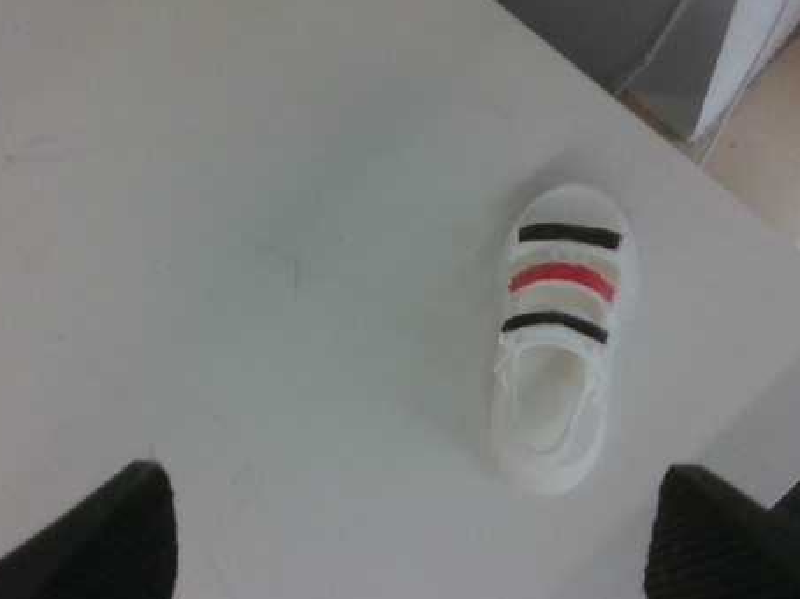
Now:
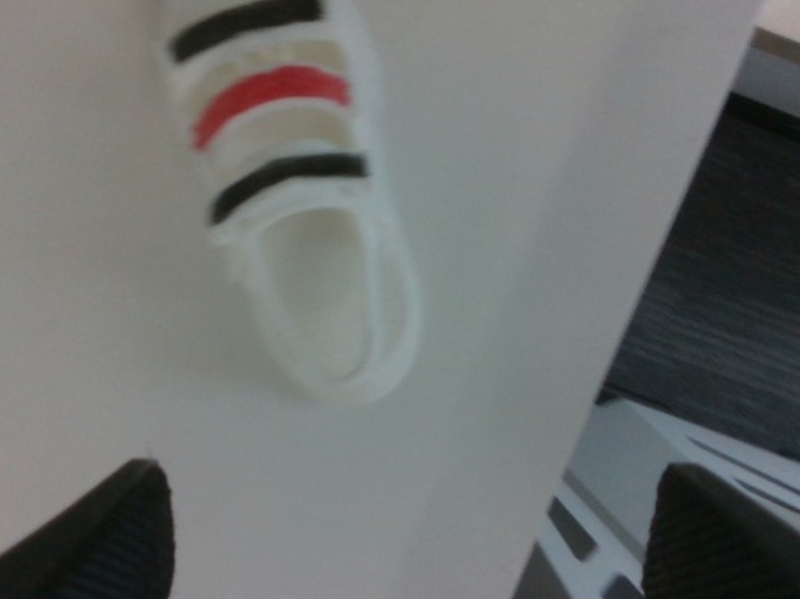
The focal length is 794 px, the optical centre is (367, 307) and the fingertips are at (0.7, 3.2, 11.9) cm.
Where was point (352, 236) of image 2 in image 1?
[579, 377]
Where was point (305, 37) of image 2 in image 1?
[599, 255]
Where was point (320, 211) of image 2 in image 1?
[567, 352]
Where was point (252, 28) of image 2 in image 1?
[572, 239]
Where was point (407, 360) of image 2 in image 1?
[580, 475]
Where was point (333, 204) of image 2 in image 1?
[577, 351]
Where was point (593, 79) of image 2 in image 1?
[791, 353]
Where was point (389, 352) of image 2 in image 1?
[570, 463]
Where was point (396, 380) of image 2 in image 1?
[566, 487]
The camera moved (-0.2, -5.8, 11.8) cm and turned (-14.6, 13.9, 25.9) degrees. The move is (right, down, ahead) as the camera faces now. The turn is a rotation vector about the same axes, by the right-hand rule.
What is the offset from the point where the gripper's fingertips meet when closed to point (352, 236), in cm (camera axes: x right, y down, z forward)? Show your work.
In image 1: (579, 377)
Lens distortion: small
With the camera's turn undone = (579, 377) rotated by (14.6, -13.9, -25.9) degrees = (353, 124)
Disparity in y = 124 - 236 = -112 px
Pixels from centre = 124 - 307 = -183 px
Depth = (focal length * move down - pixels from centre * move ahead) / disparity = (794 * (-5.8) - (-183) * 11.8) / (-112) = (-4605.2 - (-2159.4)) / (-112) = -2445.8 / (-112) = 21.8 cm
Right of the camera = (x - centre x) * depth / focal length = (352 - 367) * 21.8 / 794 = -0.4 cm
Down from the camera = (y - centre y) * depth / focal length = (236 - 307) * 21.8 / 794 = -1.9 cm
From the fingertips = (right, down, depth) - fingertips = (-0.4, -1.9, 21.8) - (0.7, 3.2, 11.9) = (-1.1, -5.1, 9.9) cm
Would closing now pinch that exact spot? no
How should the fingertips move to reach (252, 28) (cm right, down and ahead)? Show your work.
In image 1: (572, 239)
Lens distortion: small
With the camera's turn undone = (572, 239) rotated by (14.6, -13.9, -25.9) degrees = (289, -8)
Disparity in x = 289 - 252 = 37 px
Pixels from centre = 289 - 367 = -78 px
Depth = (focal length * move right - pixels from centre * move ahead) / disparity = (794 * (-0.2) - (-78) * 11.8) / 37 = (-158.8 - (-920.4)) / 37 = 761.6 / 37 = 20.6 cm
Right of the camera = (x - centre x) * depth / focal length = (252 - 367) * 20.6 / 794 = -3.0 cm
Down from the camera = (y - centre y) * depth / focal length = (28 - 307) * 20.6 / 794 = -7.2 cm
From the fingertips = (right, down, depth) - fingertips = (-3.0, -7.2, 20.6) - (0.7, 3.2, 11.9) = (-3.7, -10.4, 8.7) cm
Would closing now pinch that exact spot? no
